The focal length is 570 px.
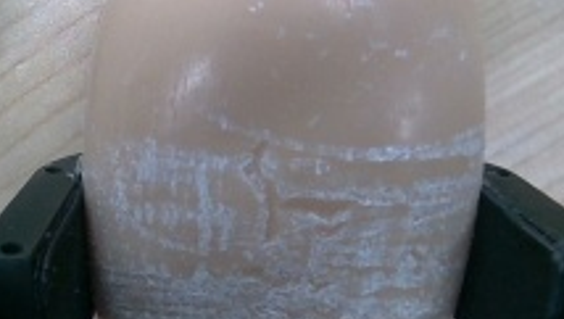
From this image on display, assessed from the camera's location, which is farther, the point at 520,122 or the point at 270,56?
the point at 520,122

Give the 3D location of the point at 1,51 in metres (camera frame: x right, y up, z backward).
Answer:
(-0.049, 0.019, -0.095)

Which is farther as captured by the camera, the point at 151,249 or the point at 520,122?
the point at 520,122

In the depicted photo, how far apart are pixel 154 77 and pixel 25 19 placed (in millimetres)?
40

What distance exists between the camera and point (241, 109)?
0.07 metres

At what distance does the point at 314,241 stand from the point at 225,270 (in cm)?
1.2

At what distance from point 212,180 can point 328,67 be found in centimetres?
2.0

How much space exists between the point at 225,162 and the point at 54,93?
4.6 cm

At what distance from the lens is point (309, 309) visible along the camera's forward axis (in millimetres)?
74

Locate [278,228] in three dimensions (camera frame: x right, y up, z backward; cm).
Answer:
(-0.1, -0.9, -7.1)

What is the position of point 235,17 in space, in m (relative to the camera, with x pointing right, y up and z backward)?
(-0.006, 0.017, -0.068)

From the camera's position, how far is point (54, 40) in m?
0.10

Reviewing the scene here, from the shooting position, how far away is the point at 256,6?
6.9 cm

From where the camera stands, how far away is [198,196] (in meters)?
0.07

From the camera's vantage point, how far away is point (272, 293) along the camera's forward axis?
0.07 metres

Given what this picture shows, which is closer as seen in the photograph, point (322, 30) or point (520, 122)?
point (322, 30)

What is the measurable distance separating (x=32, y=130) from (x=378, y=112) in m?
0.06

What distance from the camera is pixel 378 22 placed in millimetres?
72

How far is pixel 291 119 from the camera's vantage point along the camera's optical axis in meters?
0.07

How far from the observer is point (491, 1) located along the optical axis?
4.04 inches
